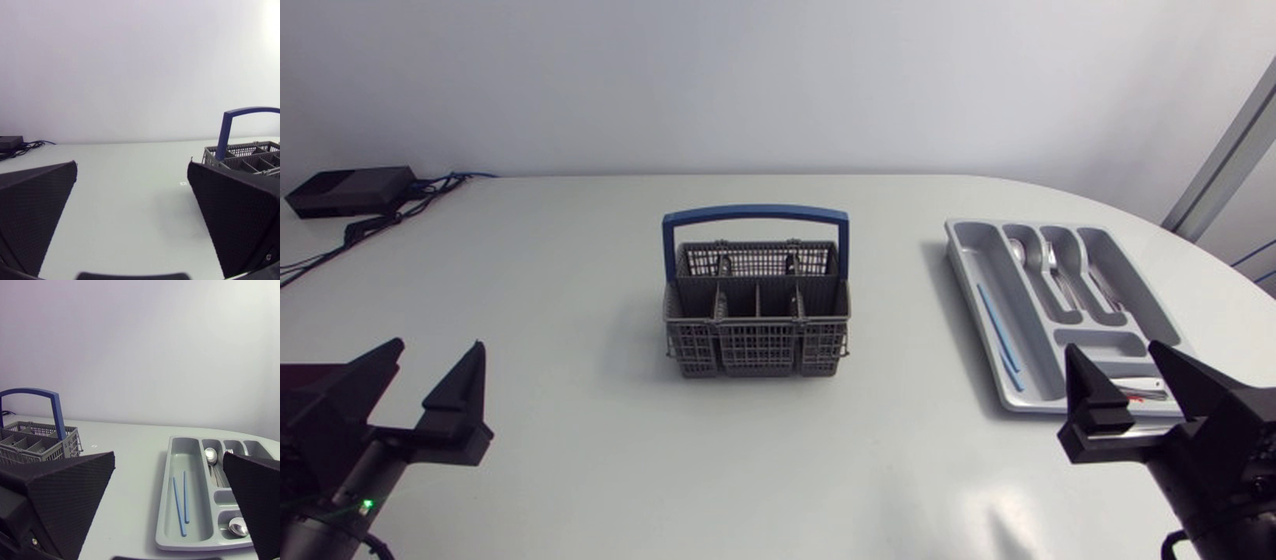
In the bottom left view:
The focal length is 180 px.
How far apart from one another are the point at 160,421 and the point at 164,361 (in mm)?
278

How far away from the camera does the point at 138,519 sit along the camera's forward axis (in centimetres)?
28.0

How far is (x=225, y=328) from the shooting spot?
0.649m

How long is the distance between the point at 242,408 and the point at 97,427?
0.676 meters

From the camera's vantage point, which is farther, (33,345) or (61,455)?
(33,345)

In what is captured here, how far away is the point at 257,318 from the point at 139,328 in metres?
0.574

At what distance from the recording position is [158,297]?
2.157ft

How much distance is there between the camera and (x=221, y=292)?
23.51 inches

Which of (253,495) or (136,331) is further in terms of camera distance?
(136,331)

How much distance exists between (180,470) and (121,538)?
0.245 metres

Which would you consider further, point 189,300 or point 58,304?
point 58,304

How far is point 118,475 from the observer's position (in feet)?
1.377

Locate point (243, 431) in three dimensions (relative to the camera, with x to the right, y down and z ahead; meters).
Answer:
(0.509, 0.062, 0.767)

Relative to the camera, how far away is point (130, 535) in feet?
0.799

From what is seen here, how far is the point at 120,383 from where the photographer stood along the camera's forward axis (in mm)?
801

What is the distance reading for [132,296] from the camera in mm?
673

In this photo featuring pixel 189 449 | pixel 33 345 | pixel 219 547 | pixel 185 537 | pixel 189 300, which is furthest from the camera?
pixel 33 345

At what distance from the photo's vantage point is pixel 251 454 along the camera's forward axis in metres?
0.457

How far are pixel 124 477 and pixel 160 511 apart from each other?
6.96 inches

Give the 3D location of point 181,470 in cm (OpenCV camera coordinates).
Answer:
(10.4, 13.0, 43.4)

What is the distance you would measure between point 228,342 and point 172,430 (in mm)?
474

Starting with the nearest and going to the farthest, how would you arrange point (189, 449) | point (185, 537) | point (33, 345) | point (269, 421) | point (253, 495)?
1. point (253, 495)
2. point (185, 537)
3. point (189, 449)
4. point (269, 421)
5. point (33, 345)

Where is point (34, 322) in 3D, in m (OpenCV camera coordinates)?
(-0.640, -0.536, 0.775)
